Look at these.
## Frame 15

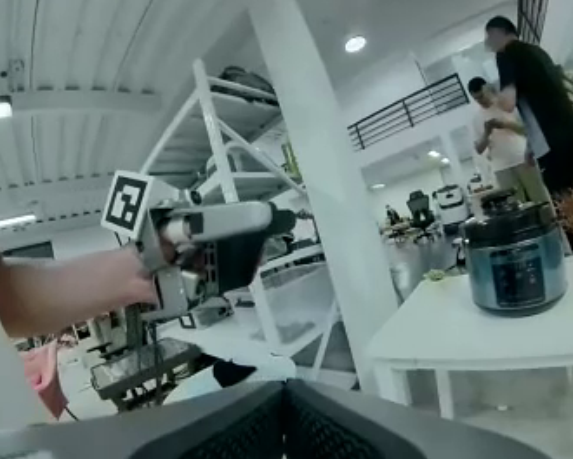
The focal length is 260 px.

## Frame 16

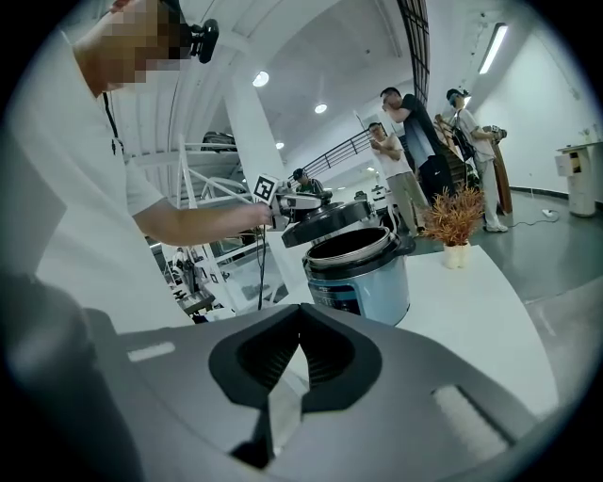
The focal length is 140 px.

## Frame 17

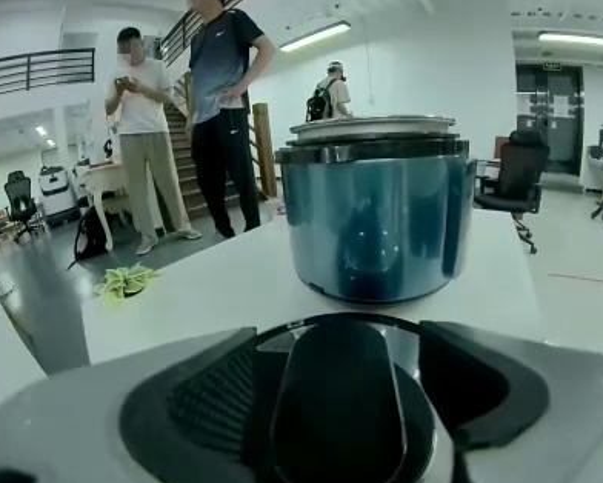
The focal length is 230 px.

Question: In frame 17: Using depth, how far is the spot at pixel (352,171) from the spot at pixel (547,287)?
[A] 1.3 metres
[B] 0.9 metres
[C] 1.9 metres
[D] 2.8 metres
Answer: [C]

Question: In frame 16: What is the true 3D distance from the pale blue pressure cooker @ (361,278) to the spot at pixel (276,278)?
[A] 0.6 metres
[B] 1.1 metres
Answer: [B]

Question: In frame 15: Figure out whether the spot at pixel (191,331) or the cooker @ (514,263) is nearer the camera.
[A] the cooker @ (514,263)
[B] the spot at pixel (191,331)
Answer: [A]

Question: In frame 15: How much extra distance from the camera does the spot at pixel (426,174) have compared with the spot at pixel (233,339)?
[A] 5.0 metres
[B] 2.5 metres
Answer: [A]

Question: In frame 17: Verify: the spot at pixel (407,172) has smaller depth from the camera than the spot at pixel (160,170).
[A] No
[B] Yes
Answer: [B]

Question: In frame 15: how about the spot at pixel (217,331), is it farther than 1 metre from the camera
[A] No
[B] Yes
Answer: [B]

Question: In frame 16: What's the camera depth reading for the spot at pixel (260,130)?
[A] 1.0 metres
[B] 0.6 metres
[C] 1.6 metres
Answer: [A]

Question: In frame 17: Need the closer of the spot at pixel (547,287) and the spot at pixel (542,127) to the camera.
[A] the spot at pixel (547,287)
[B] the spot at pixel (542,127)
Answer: [A]

